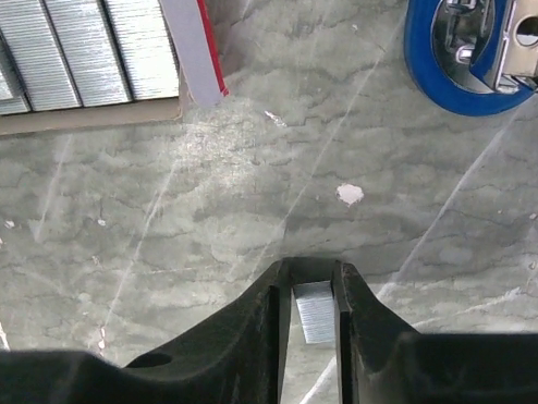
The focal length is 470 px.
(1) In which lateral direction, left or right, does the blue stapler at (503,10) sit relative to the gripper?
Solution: That's right.
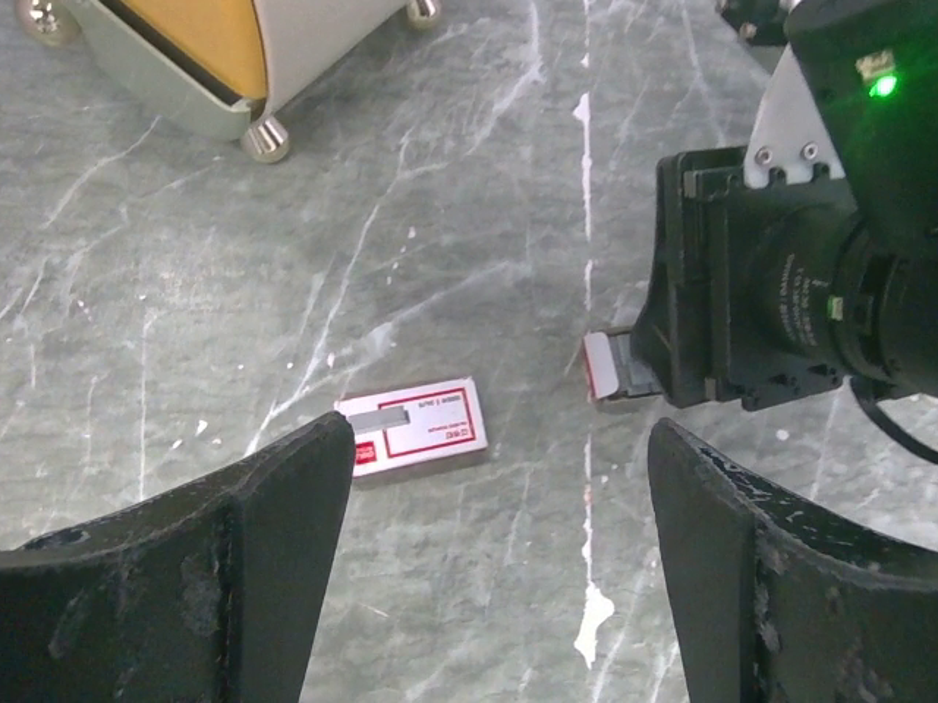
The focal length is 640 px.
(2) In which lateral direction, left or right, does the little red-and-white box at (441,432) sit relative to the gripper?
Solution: That's left.
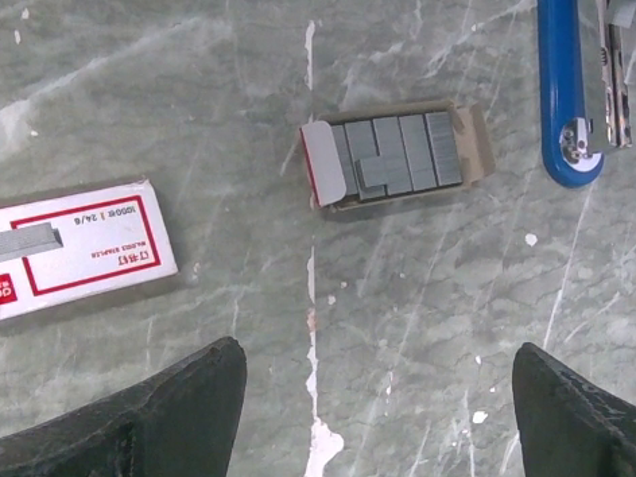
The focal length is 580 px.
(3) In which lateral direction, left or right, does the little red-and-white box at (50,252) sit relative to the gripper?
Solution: That's left.
